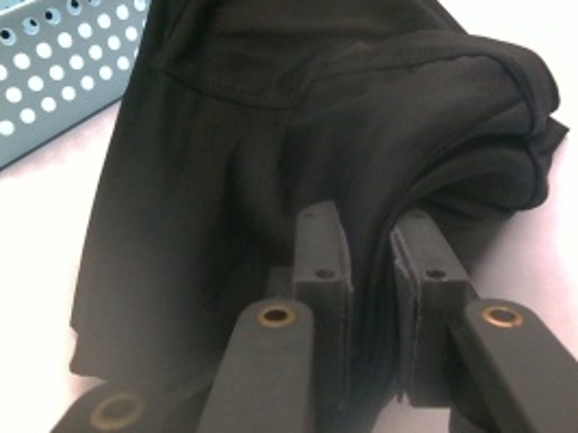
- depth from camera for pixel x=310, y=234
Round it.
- 9 cm.
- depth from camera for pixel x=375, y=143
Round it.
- 12 cm.
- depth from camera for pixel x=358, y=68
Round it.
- 15 cm.
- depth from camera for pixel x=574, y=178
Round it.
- 21 cm.
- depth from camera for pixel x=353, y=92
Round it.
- 15 cm.
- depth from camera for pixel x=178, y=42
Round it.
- 19 cm.
